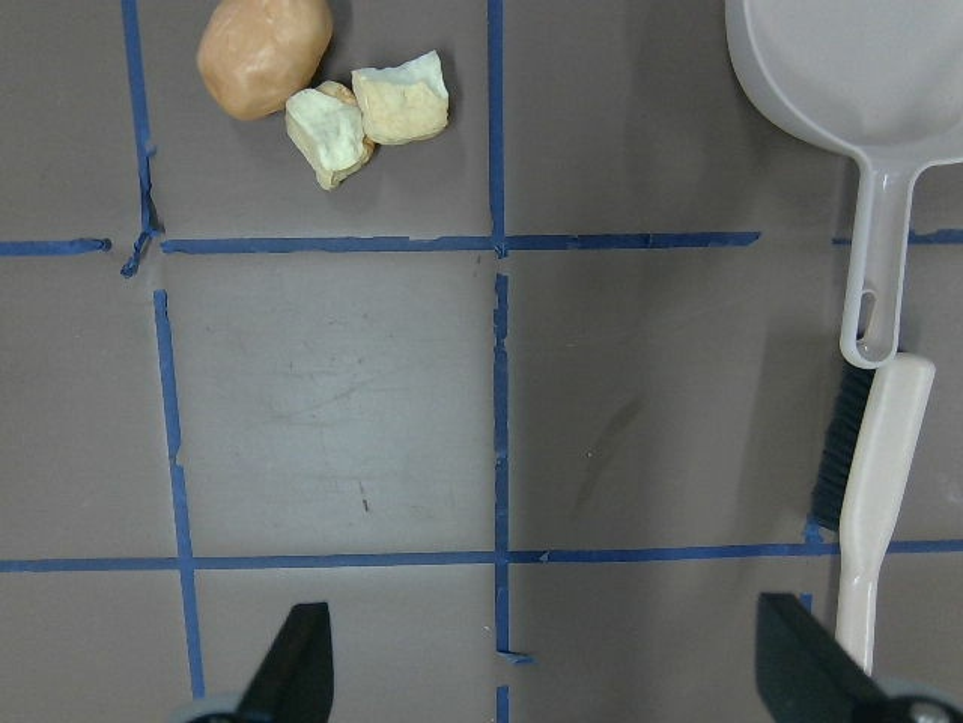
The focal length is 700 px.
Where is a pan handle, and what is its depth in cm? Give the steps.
Location: (880, 226)
Opposite edges: (866, 368), (891, 163)
Size in pixels = sqrt((891 - 866)**2 + (368 - 163)**2) = 207 px
Physical size ~ 12.8 cm
Depth = focal length * physical size / size in pixels = 700 * 12.8 / 207 = 43.3 cm
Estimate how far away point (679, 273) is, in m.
0.496
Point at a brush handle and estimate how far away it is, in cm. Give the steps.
Location: (891, 425)
Opposite edges: (844, 504), (897, 515)
Size in pixels = sqrt((897 - 844)**2 + (515 - 504)**2) = 54 px
Physical size ~ 3.7 cm
Depth = focal length * physical size / size in pixels = 700 * 3.7 / 54 = 48.0 cm
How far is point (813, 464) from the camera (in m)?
0.527
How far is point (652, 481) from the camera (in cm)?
52.7
